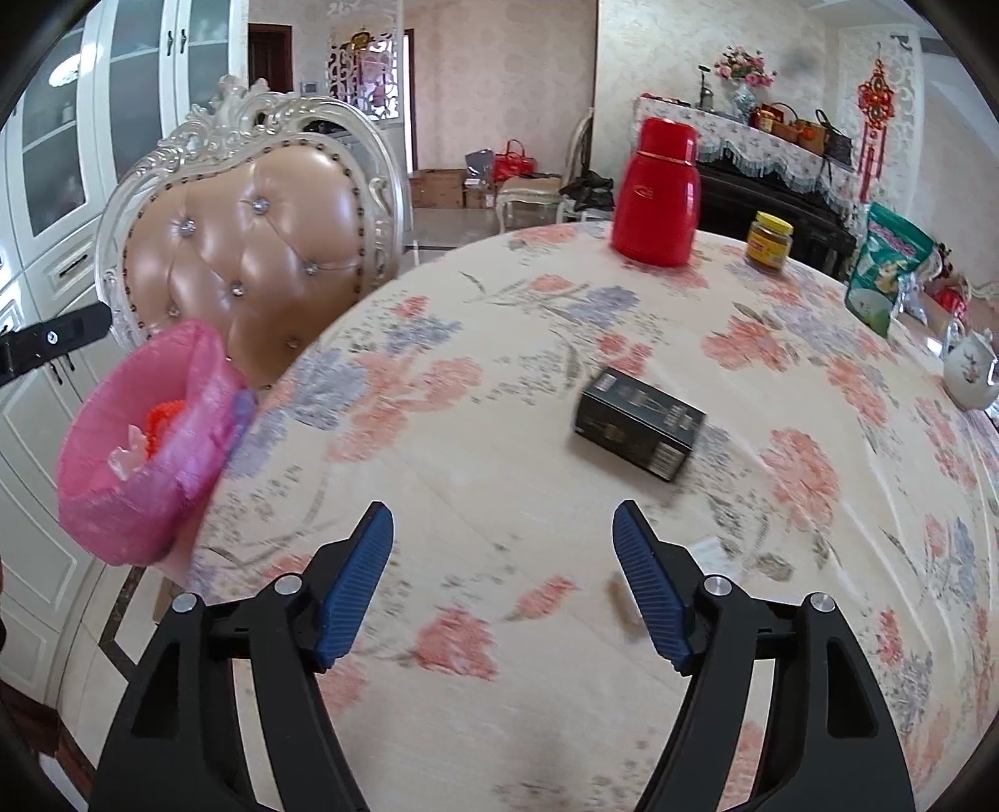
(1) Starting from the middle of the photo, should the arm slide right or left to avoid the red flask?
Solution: left
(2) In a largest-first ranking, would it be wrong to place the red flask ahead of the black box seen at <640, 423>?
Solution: no
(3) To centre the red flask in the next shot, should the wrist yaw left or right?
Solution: right
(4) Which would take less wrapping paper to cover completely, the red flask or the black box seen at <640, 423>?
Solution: the black box
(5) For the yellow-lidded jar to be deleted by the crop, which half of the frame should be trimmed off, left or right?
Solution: right
